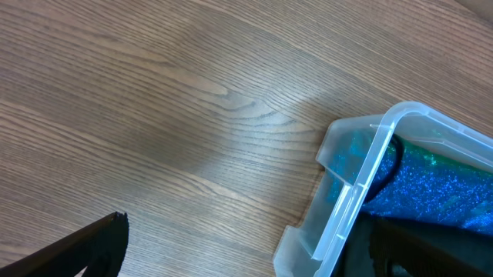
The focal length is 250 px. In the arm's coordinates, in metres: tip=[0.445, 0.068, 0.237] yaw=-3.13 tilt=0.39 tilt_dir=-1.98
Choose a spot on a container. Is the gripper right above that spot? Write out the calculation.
Container: at (466, 145)
Where the gripper would land: (217, 146)
Gap right in the image ≈ 0.242 m
Gap up in the image ≈ 0.015 m
Image right, in the arm's axes = (cos(yaw), sin(yaw)) = (cos(-3.13), sin(-3.13)) = (-1.000, -0.012)
Image up, in the arm's axes = (-sin(yaw), cos(yaw)) = (0.012, -1.000)
Move = gap right · image right + gap up · image up = 0.242 · (-1.000, -0.012) + 0.015 · (0.012, -1.000) = (-0.242, -0.018) m
Goal = tip + move = (0.445, 0.068) + (-0.242, -0.018) = (0.203, 0.050) m
Length of the move = √((-0.242)² + (-0.018)²) = 0.243 m
Lined up (within 0.02 m)? 0.243 ≥ 0.02, so no
